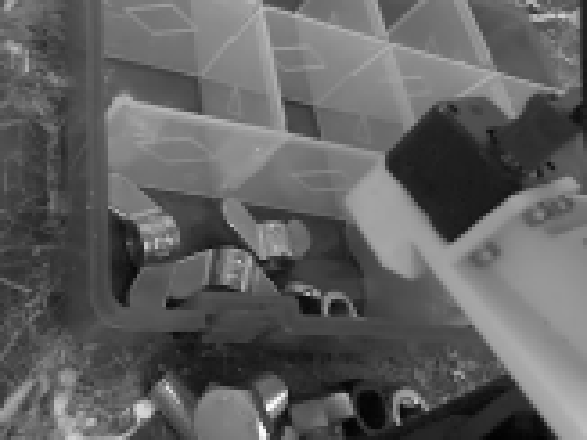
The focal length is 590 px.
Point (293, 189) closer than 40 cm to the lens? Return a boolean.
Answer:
True
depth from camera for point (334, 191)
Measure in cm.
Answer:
28.0 cm
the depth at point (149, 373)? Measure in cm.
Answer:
22.6 cm
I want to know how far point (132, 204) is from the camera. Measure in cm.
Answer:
22.8 cm
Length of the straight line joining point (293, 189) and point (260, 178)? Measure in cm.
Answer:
1.8 cm
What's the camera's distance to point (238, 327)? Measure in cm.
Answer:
20.5 cm
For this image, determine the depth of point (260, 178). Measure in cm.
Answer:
25.9 cm
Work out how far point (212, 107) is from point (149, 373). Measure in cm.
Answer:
12.0 cm
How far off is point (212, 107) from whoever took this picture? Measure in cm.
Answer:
28.2 cm
